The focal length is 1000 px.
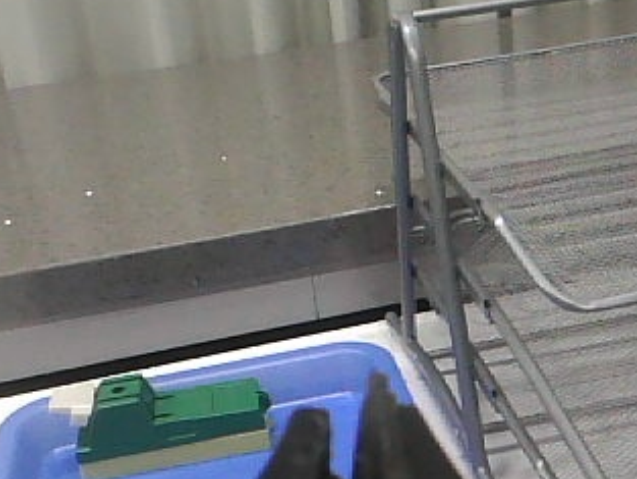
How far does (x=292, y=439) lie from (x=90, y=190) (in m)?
0.770

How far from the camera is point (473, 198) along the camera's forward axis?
0.484 meters

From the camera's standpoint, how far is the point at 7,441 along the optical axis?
24.84 inches

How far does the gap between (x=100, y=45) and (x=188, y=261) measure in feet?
1.951

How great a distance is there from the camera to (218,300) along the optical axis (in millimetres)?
753

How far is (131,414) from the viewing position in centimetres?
61.5

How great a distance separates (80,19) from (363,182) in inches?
23.06

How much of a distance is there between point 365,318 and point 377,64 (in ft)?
1.508

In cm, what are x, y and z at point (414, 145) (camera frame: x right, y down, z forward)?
(6.1, -6.0, 63.6)

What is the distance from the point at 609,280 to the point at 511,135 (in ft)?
0.752

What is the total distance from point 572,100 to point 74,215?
399 mm

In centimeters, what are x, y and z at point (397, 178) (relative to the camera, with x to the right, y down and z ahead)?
(5.1, -3.9, 63.6)

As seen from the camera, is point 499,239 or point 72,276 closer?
point 499,239

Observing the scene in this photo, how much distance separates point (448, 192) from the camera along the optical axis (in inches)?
22.51

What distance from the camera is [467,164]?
2.070ft

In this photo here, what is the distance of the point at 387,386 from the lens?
0.404ft

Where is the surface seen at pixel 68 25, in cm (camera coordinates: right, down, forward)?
(-30.2, -25.8, 122.9)

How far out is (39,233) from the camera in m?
0.778

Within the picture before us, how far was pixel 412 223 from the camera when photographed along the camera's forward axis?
65.9cm

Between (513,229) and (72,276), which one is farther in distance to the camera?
(72,276)
